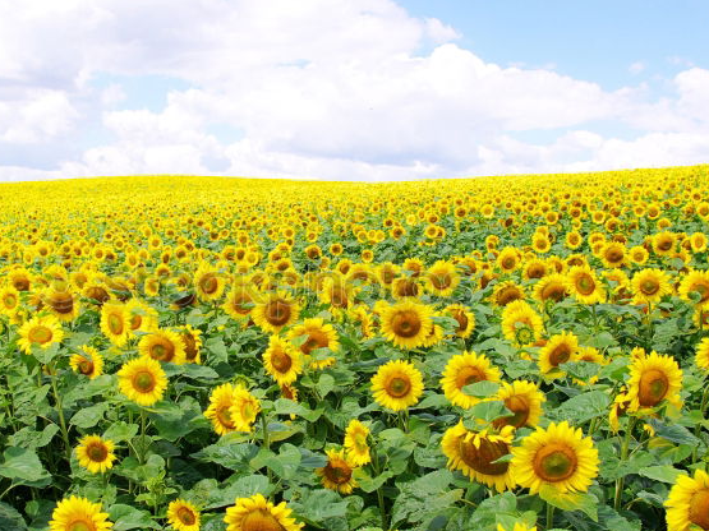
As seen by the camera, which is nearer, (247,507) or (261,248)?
(247,507)

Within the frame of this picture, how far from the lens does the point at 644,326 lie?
5.97 m

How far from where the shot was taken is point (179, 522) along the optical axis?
2.79m

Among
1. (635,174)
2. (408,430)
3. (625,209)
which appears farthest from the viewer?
(635,174)

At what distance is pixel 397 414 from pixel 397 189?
23.1 meters

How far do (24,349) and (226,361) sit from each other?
1.41 meters

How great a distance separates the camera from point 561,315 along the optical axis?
5917mm

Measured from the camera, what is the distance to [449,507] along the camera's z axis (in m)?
2.80

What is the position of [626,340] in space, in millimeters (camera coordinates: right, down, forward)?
(2274, 648, 6017)

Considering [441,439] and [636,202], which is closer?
[441,439]

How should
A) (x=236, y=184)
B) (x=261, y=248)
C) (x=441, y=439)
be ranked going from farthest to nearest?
(x=236, y=184), (x=261, y=248), (x=441, y=439)

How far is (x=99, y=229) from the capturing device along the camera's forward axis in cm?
1716

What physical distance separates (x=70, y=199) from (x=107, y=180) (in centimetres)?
2114

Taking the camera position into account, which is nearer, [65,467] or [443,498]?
[443,498]

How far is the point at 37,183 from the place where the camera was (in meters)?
55.1

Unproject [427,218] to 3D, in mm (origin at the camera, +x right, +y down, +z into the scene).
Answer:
(1365, -897, 13336)

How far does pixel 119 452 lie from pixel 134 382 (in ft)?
1.77

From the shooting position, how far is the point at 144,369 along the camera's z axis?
349 cm

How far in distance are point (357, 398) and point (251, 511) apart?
1.92 m

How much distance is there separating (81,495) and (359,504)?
138 centimetres

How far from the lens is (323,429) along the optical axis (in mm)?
4135

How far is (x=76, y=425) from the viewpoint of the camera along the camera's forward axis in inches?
146

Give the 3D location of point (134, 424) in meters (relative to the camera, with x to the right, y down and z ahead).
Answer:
(-1.20, 0.87, 3.45)
